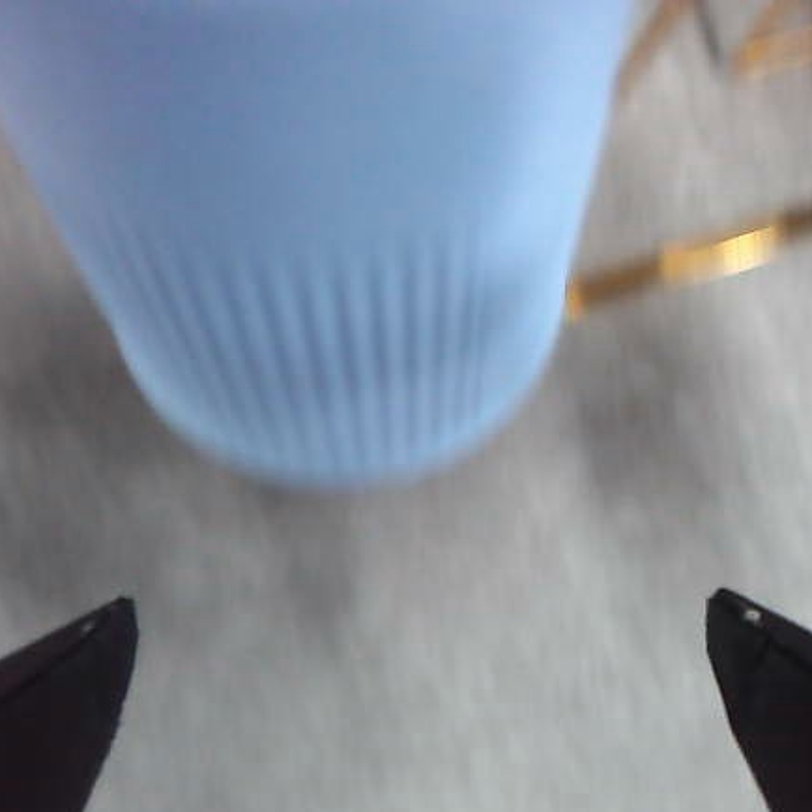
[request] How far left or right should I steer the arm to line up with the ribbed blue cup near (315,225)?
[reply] 1.2 cm left
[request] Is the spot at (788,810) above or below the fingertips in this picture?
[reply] below
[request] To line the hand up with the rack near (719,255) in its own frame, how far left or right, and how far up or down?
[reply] 7.1 cm right; 4.4 cm up
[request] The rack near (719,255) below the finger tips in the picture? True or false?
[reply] false
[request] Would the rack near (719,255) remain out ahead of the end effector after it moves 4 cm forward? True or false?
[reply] true
